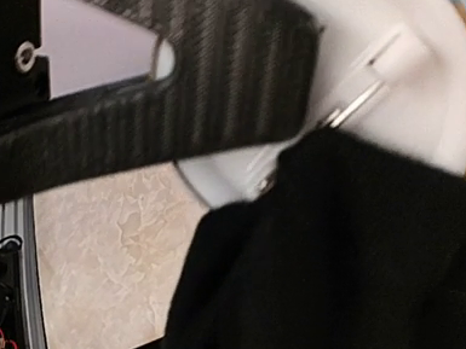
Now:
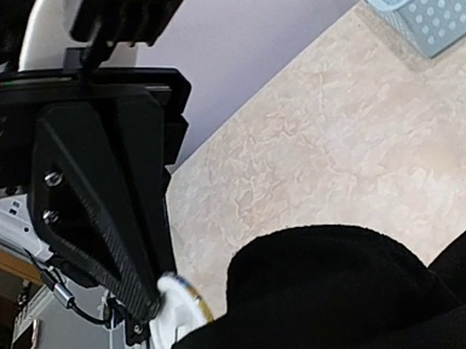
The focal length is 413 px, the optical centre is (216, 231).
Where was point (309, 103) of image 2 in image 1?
hidden
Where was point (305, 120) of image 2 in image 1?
hidden
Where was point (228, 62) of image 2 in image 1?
[122, 53]
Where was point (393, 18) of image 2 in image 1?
hidden
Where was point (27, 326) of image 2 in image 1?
out of view
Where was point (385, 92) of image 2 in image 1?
hidden
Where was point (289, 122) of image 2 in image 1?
hidden
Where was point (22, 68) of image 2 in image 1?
out of view
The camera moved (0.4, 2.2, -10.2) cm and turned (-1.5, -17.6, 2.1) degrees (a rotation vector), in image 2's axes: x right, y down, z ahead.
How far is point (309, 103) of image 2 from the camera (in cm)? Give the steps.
Same point in image 1: hidden, so can't triangulate
Estimated depth ≈ 49.5 cm
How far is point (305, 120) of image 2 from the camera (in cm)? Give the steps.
Same point in image 1: hidden, so can't triangulate
Estimated depth ≈ 48.4 cm
